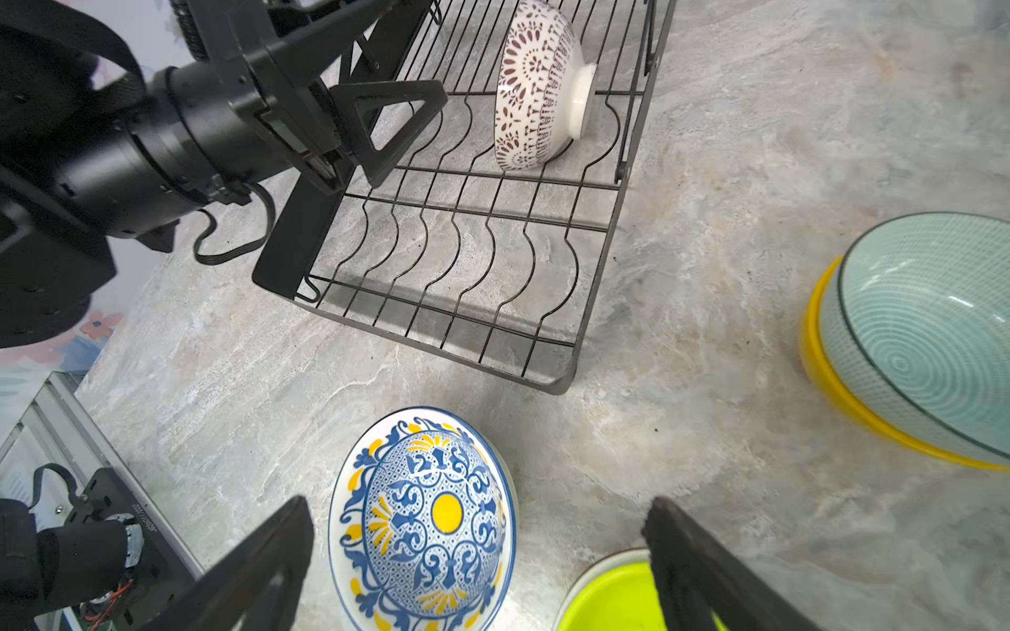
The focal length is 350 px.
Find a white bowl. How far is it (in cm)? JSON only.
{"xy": [545, 75], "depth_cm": 25.6}
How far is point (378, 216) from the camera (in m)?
0.39
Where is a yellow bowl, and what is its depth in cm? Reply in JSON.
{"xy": [818, 369], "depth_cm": 19.1}
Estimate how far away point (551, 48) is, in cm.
25.2
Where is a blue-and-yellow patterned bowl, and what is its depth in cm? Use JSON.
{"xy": [422, 509], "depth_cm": 25.1}
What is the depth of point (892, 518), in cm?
20.3
